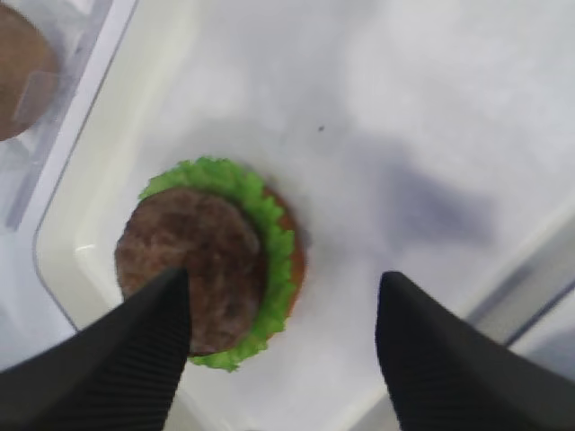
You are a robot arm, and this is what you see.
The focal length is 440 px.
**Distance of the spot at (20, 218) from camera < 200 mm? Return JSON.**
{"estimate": false}

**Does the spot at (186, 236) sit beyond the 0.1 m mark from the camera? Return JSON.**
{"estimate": true}

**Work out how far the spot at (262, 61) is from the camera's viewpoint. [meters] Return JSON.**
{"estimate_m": 0.236}

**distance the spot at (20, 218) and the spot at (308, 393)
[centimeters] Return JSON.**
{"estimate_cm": 27.6}

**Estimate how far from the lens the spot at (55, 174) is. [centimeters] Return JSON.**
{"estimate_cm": 33.3}

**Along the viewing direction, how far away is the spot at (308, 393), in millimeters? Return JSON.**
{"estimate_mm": 244}

